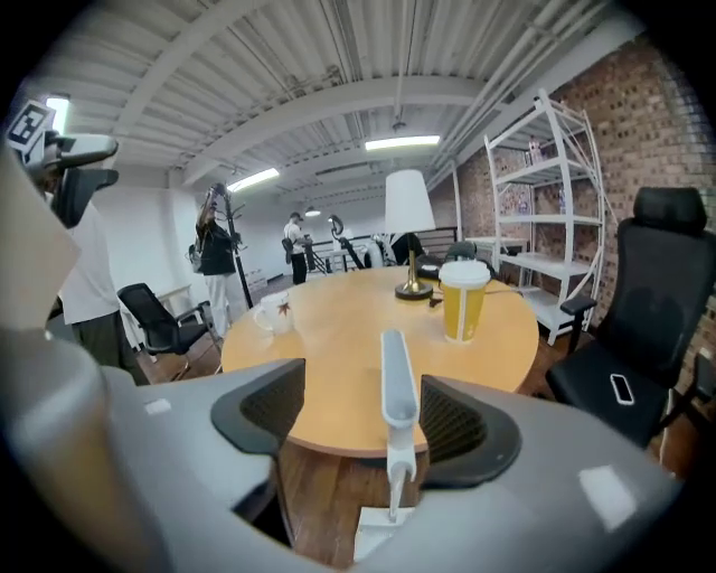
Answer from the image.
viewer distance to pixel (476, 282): 22 cm.
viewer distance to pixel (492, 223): 232 cm.
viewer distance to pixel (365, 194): 469 cm.
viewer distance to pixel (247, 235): 415 cm.
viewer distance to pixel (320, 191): 480 cm.
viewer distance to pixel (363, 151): 319 cm.
